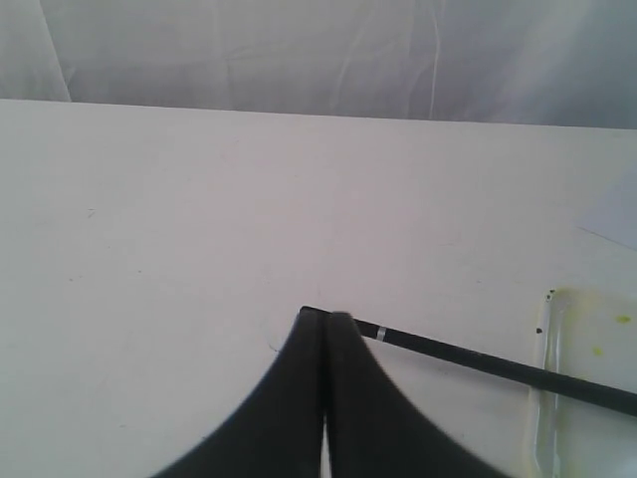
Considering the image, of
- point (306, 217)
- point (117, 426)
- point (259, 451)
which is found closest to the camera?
point (259, 451)

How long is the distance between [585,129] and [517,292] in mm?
390

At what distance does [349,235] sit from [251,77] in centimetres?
40.8

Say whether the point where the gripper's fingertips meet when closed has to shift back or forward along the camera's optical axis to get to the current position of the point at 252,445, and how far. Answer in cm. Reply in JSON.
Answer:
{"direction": "back", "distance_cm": 5.3}

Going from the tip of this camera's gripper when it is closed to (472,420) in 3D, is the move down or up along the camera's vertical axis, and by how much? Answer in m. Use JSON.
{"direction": "down", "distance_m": 0.089}

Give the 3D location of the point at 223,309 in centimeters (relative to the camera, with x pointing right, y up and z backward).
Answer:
(-7.1, -7.0, -37.2)

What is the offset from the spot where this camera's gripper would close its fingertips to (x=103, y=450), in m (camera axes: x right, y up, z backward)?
(-0.121, -0.098, -0.156)

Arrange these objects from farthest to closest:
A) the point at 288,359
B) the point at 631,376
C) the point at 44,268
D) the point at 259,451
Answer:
the point at 44,268, the point at 631,376, the point at 288,359, the point at 259,451

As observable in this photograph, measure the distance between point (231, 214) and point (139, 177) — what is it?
133mm

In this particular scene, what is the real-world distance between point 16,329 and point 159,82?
514 mm

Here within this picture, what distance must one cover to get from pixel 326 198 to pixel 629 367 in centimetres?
29.3

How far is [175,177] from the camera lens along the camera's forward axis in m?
0.545

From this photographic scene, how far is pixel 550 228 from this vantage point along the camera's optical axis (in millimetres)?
469

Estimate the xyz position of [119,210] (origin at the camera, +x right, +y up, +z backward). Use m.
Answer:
(-0.195, 0.006, -0.488)

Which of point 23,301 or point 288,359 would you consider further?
point 23,301

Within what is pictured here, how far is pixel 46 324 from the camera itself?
359 millimetres

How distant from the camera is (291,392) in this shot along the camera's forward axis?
8.1 centimetres

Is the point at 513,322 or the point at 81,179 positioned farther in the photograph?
the point at 81,179

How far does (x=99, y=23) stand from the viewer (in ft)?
2.404

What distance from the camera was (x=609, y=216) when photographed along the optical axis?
49.0 cm

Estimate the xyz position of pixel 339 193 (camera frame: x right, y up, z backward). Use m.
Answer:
(0.024, 0.025, -0.518)

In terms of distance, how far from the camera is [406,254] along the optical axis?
430 millimetres

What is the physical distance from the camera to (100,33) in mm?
741

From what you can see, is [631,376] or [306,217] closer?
[631,376]

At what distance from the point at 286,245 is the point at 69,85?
56.0 centimetres

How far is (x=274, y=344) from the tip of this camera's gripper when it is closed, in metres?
0.232

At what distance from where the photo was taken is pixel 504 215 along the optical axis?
48.6cm
